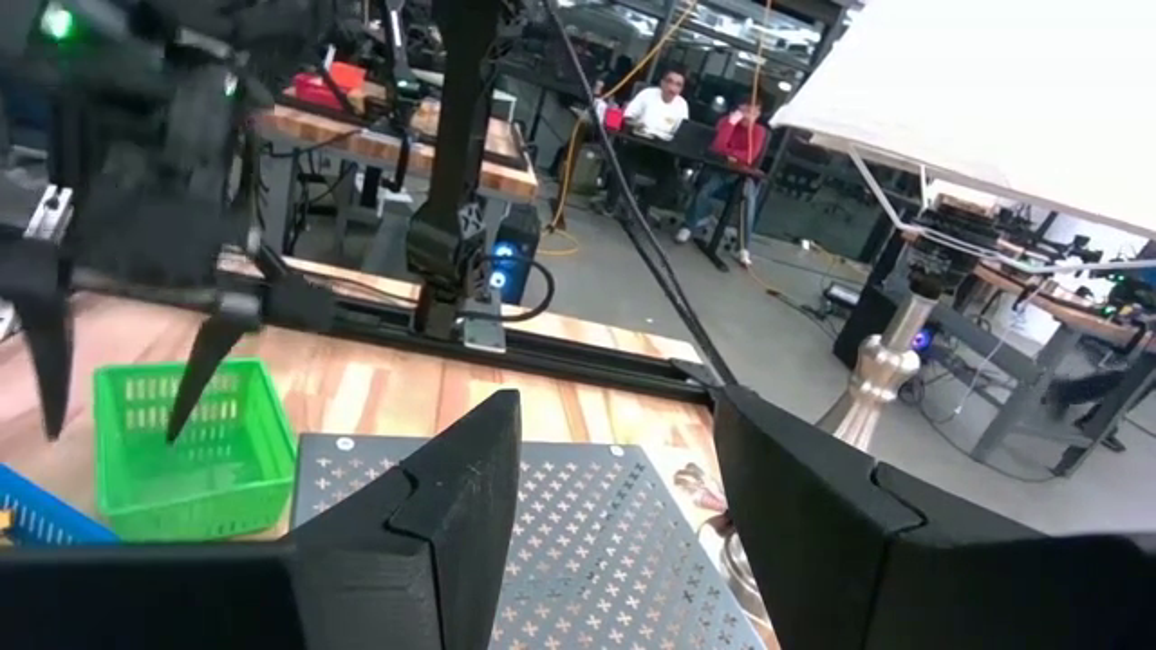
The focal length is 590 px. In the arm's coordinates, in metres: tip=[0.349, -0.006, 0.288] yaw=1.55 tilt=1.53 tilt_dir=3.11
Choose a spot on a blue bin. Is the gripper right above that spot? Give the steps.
Blue bin: at (49, 524)
Where the gripper would land: below the picture
Error right in the picture ~ -0.241 m
Error up in the picture ~ 0.155 m
Picture right, in the arm's axes = (cos(yaw), sin(yaw)) = (cos(1.55), sin(1.55)) = (0.021, 1.000)
Picture up, in the arm's axes = (-sin(yaw), cos(yaw)) = (-1.000, 0.021)
Move = error right * picture right + error up * picture up = -0.241 * (0.021, 1.000) + 0.155 * (-1.000, 0.021) = (-0.160, -0.238) m
New position = tip + move = (0.349, -0.006) + (-0.160, -0.238) = (0.189, -0.244) m
Distance to move = sqrt((-0.160)**2 + (-0.238)**2) = 0.287 m
Lined up (within 0.02 m)? 0.287 >= 0.02, so no
